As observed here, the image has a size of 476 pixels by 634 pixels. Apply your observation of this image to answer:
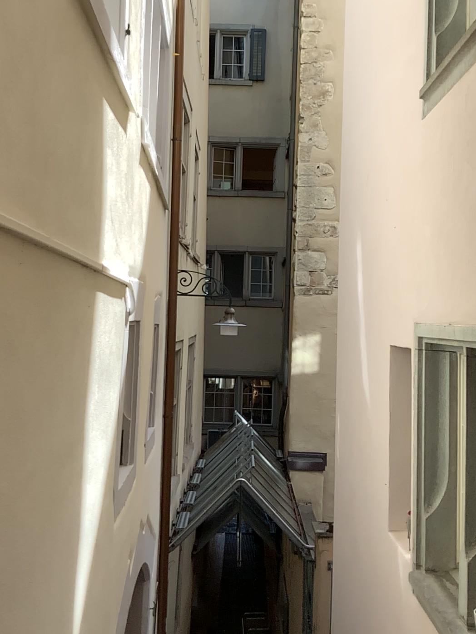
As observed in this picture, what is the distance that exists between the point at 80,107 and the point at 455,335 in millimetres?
1883

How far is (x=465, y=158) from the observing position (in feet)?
10.5

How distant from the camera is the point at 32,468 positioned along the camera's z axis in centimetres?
225

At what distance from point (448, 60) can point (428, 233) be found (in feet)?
2.97

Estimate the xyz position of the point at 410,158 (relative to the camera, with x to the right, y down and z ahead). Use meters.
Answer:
(1.03, -0.94, 4.24)

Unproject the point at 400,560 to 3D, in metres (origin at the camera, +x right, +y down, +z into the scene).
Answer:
(0.92, 1.37, 4.16)

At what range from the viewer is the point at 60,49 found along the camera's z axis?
227 centimetres

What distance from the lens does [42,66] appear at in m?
2.08

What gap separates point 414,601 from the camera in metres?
3.79

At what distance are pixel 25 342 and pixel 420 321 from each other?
96.5 inches

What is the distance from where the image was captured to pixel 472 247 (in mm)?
3100

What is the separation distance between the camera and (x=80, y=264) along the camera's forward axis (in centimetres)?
271

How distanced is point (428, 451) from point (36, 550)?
228 cm

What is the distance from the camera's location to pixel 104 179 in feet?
10.2

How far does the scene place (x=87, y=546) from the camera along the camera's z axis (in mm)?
3337

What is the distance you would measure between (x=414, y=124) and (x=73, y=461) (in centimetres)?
271

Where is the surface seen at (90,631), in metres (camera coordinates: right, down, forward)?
(-0.68, 1.45, 3.45)
